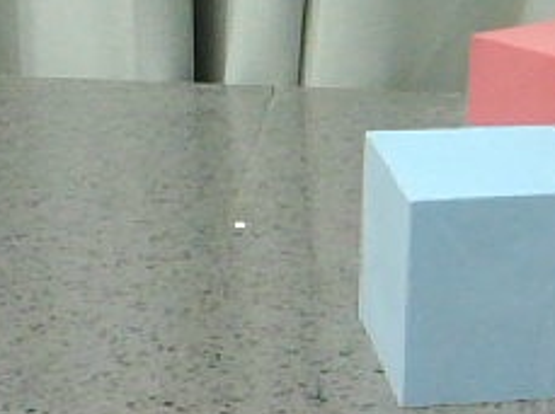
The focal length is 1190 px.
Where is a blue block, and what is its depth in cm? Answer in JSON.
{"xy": [495, 226], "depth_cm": 31.1}
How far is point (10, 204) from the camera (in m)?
0.462
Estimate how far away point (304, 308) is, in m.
0.381
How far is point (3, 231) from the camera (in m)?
0.436
